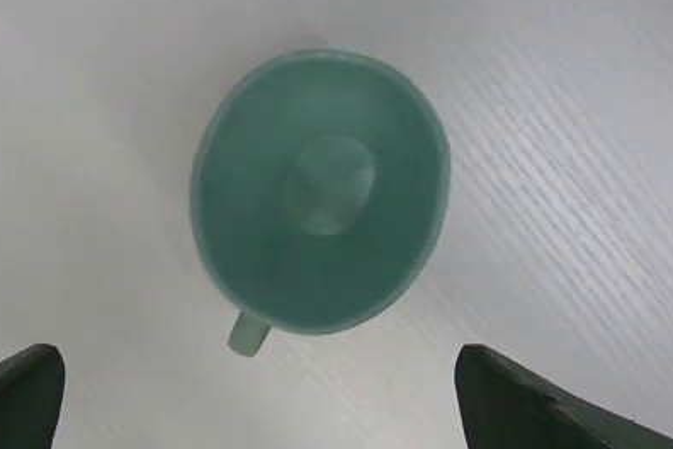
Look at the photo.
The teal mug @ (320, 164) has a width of 0.090 meters.
